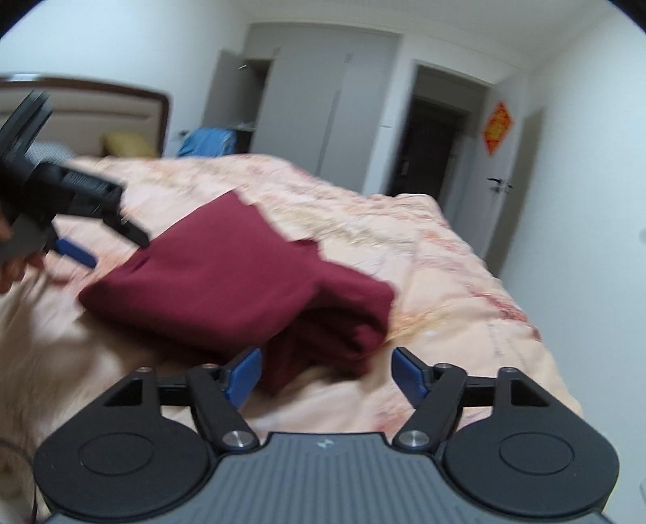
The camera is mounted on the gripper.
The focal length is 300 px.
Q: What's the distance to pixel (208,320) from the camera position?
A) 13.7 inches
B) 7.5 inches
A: B)
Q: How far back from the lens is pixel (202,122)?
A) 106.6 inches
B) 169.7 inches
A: A)
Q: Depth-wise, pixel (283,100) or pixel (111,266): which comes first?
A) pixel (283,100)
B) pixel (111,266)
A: B)
